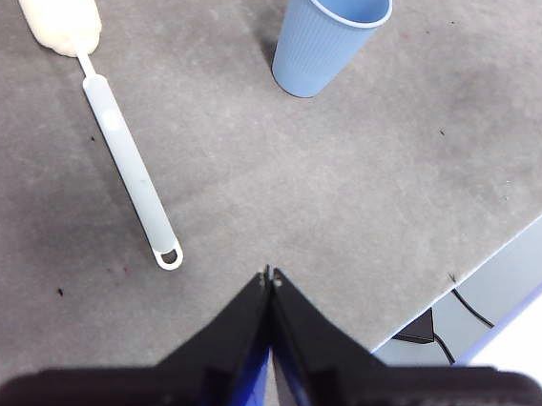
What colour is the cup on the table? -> The cup is light blue.
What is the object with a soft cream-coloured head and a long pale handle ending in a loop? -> It is a cleaning brush with a soft, sponge-like head.
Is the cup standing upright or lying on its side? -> Standing upright
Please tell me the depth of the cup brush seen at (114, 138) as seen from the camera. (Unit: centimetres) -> 33.2
